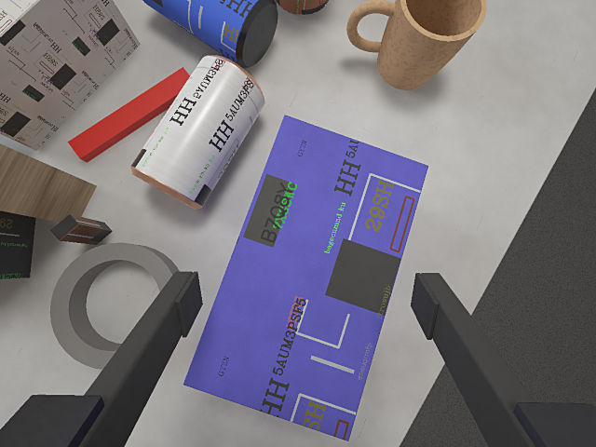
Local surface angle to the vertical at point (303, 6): 0°
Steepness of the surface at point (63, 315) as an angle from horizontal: 1°
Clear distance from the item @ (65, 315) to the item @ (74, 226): 0.009 meters
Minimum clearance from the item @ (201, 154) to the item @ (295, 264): 0.035 meters
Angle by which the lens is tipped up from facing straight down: 8°
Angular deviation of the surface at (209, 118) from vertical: 70°
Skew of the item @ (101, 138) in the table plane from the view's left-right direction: 38°
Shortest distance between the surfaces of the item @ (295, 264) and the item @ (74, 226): 0.128 meters
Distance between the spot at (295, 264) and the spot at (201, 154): 0.120 meters
